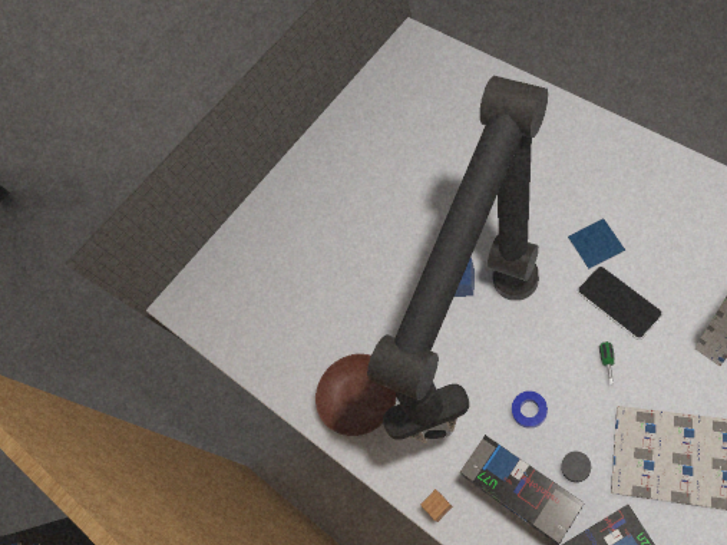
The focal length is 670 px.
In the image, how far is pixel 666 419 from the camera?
106.7 cm

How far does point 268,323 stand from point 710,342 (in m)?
0.823

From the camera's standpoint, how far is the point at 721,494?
99.7 centimetres

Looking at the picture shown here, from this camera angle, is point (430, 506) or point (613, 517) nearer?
point (613, 517)

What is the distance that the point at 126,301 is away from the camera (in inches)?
54.77

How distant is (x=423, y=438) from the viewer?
105.8 cm

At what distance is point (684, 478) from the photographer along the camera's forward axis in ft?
3.351

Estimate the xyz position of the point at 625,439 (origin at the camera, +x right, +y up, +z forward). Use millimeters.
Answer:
(442, -282, 1071)

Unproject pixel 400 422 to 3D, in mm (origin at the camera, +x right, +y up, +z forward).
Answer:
(57, -224, 994)

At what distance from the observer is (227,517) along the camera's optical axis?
1.411 metres

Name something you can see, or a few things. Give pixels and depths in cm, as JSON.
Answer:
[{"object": "book", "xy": [681, 459], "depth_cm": 103.4}, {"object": "bowl", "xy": [352, 397], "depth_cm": 124.1}, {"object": "cube", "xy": [436, 505], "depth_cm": 108.8}]

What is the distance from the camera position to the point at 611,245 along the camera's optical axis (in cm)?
123.2

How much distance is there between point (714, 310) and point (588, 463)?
367mm

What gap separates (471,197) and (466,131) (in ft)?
2.023

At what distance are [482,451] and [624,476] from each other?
0.240 meters

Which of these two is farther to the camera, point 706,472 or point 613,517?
point 706,472

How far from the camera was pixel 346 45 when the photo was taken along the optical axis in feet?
4.907
